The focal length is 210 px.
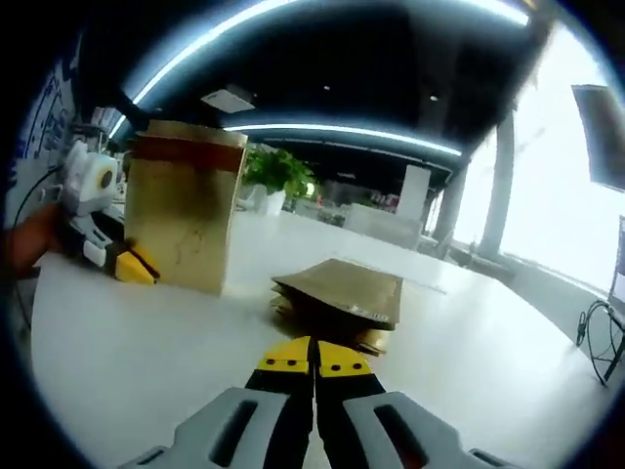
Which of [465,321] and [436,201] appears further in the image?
[436,201]

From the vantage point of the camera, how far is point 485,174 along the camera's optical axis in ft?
7.987

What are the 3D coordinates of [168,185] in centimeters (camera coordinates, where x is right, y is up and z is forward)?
(-14.1, 5.1, 14.9)

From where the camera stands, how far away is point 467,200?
3044 mm

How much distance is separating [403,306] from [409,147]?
15.358 feet

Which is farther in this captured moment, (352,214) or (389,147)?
(389,147)

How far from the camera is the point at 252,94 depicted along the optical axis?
3170mm

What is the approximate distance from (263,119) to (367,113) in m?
2.392

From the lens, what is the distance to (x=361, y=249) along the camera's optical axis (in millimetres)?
681

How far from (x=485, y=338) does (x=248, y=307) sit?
332 mm

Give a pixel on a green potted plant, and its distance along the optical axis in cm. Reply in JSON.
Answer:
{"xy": [274, 175], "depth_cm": 85.0}

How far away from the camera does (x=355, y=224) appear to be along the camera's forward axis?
48.25 inches

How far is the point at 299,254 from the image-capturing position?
1.438ft

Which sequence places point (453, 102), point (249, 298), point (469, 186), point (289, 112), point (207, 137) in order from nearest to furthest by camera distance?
point (207, 137), point (249, 298), point (453, 102), point (469, 186), point (289, 112)

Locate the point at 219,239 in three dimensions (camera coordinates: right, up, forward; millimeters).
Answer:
(-97, 1, 182)

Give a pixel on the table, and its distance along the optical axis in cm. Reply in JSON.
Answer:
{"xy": [469, 362], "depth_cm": 15.8}

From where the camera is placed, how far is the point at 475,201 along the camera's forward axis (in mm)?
2713

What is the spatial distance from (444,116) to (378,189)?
3292 mm

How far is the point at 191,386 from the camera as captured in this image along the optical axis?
0.084 meters
